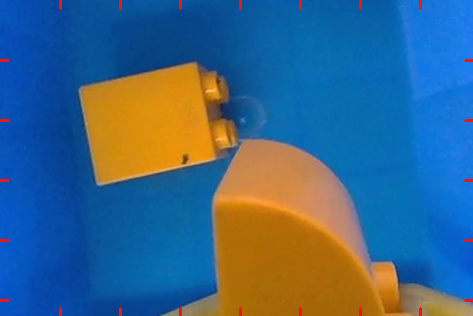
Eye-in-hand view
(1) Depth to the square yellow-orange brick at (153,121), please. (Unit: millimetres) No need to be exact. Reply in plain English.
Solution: In camera coordinates, the square yellow-orange brick at (153,121) has a depth of 174mm.
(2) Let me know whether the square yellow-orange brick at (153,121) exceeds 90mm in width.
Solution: no
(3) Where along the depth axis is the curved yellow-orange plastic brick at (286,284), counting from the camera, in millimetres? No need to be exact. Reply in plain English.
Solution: From the viewpoint of this photo, the curved yellow-orange plastic brick at (286,284) is 62mm away.
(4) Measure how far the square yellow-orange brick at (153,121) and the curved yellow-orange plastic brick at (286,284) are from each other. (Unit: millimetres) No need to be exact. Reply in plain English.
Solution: The distance from the square yellow-orange brick at (153,121) to the curved yellow-orange plastic brick at (286,284) is 122mm.
